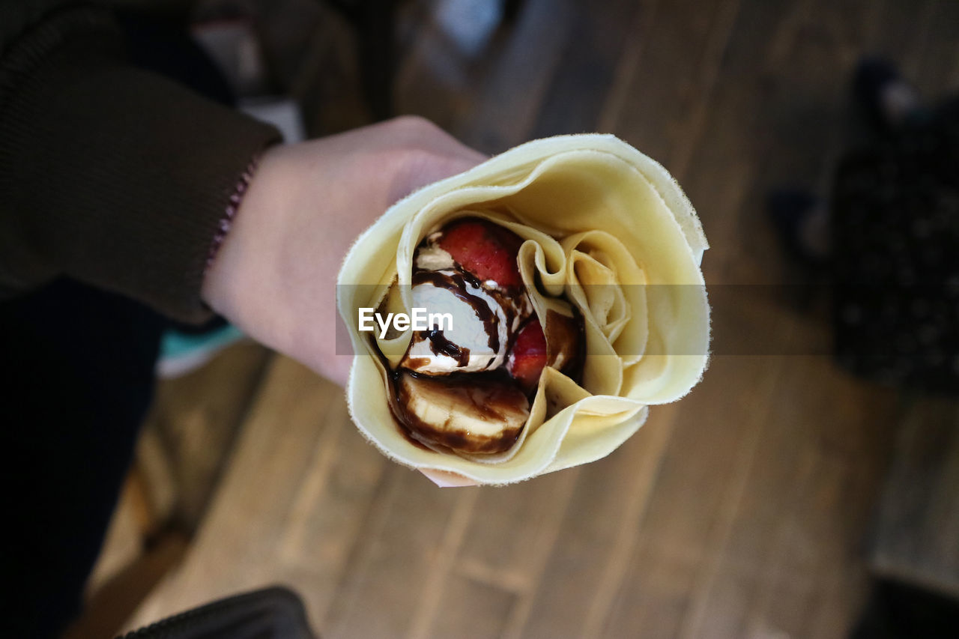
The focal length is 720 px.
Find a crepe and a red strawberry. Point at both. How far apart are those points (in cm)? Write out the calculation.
Crepe: at (564, 255), depth ≈ 20.8 cm
Red strawberry: at (483, 249), depth ≈ 20.7 cm
Offset in the image plane ≈ 2.3 cm
Depth offset = 20.8 − 20.7 = 0.1 cm
Straight-line distance = √(offset in the image plane² + depth offset²) = √(2.3² + 0.1²) = 2.3 cm
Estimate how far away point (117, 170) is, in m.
0.284
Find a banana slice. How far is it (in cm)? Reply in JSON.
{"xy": [462, 412], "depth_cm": 20.3}
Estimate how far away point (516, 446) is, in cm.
20.3
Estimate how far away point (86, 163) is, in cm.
28.2
